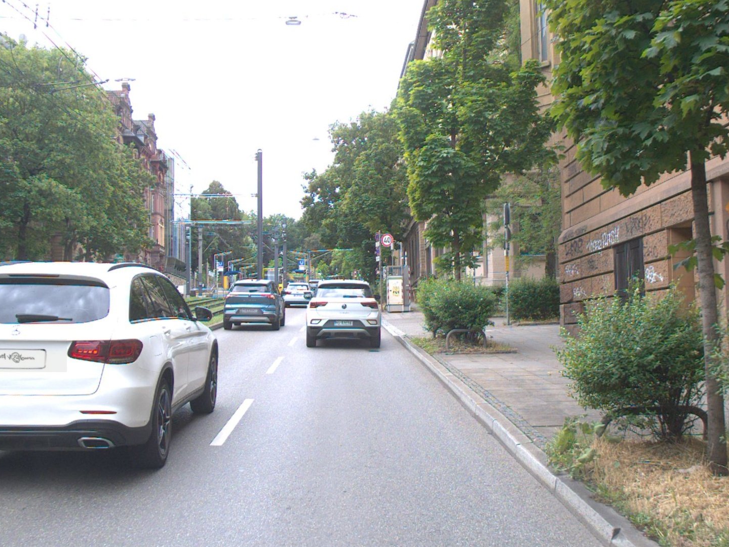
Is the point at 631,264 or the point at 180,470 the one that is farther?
the point at 631,264

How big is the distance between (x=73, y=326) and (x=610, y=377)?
3753mm

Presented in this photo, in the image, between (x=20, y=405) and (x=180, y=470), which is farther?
(x=180, y=470)

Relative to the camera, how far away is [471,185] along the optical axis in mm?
16837

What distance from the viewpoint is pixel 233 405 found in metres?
10.1

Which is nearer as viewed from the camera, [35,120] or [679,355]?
[679,355]

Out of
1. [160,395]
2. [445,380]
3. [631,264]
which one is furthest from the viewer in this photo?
[631,264]

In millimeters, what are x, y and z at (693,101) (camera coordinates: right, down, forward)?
(1822, -906, 4545)

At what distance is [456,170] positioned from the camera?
16397 mm

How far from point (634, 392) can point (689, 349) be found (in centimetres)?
55

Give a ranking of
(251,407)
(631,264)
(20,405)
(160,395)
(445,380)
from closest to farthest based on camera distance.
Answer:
1. (20,405)
2. (160,395)
3. (251,407)
4. (445,380)
5. (631,264)

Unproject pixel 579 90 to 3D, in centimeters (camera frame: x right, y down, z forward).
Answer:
(152, -123, 581)

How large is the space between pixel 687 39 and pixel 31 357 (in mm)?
4383

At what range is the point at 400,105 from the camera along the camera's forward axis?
17061 mm

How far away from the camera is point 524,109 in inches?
660

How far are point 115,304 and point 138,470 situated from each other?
1.12 metres

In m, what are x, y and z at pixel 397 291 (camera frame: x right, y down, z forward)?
(1.55, 0.80, 37.78)

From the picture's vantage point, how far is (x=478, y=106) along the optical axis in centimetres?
1633

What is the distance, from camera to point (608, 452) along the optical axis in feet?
19.8

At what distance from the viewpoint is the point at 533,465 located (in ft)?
22.4

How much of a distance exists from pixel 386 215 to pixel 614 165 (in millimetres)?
34879

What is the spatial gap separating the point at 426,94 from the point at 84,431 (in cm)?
1360

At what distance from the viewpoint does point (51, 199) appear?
40216mm
